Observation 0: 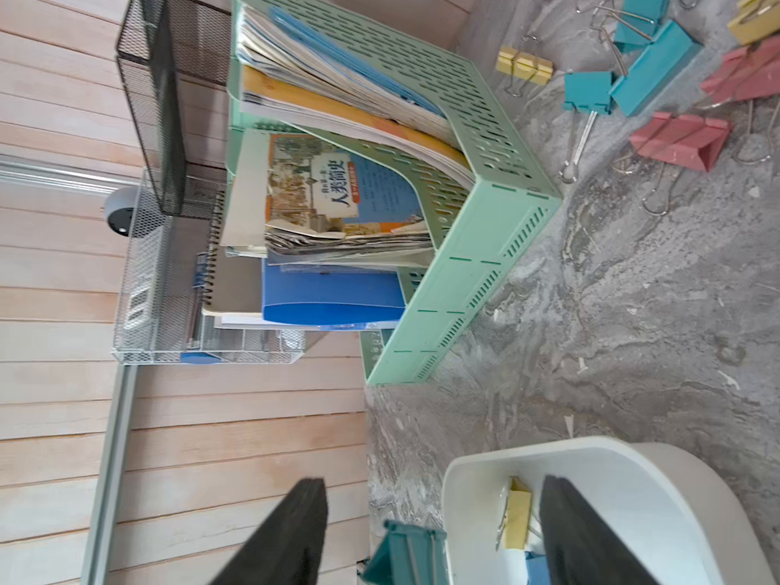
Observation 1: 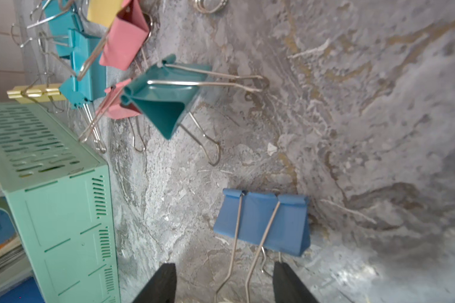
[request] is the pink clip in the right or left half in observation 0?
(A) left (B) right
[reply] (B)
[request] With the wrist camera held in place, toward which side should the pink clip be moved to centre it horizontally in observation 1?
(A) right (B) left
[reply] (A)
